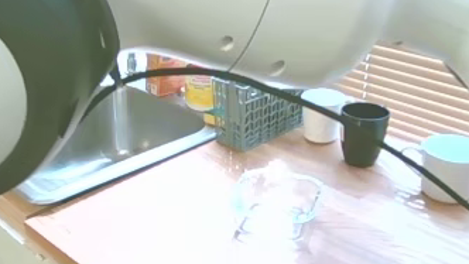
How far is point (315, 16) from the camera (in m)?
0.26
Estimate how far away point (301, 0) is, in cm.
25.5
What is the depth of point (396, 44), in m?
0.42
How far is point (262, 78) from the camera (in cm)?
29.0
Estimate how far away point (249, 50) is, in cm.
27.0
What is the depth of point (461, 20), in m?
0.42
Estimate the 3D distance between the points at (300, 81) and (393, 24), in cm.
15.0
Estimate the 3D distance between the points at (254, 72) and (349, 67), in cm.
5.2
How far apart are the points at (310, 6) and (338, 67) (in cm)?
4.2
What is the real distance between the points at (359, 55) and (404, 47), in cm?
15.5
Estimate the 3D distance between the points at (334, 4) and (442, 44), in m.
0.21
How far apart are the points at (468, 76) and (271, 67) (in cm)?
23.2
